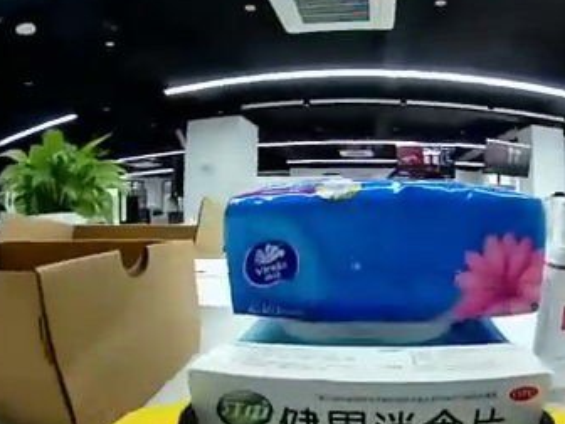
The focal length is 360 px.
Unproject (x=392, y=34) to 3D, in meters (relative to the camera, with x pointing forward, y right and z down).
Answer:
(3.039, 0.980, -1.768)

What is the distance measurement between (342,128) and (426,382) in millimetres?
5563

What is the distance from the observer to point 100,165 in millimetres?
840

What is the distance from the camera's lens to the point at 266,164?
5.49 metres

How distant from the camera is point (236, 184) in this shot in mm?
5337

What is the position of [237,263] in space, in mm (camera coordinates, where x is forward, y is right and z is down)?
(145, -19, 21)

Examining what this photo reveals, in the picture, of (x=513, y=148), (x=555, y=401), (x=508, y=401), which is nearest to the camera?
(x=508, y=401)

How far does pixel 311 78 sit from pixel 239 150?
1687 millimetres

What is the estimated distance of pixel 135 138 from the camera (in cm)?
548.9

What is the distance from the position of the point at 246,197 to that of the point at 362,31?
3467 mm

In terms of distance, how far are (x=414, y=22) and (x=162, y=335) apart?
340.3cm

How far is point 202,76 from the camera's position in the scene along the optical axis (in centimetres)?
405.5

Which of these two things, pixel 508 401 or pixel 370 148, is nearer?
pixel 508 401

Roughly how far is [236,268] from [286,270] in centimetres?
2.2

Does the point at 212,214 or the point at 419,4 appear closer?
the point at 212,214

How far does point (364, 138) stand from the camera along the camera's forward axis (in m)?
5.33

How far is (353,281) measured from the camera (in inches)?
5.24

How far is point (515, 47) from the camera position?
281.8 cm

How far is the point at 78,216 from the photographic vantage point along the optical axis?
79.5cm

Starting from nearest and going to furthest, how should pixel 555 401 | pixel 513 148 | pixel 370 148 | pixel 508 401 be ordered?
pixel 508 401
pixel 555 401
pixel 513 148
pixel 370 148

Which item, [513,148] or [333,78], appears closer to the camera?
[513,148]

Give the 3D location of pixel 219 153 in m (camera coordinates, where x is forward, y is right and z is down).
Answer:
(5.392, -0.990, -0.899)

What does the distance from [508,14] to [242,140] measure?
4.01 meters
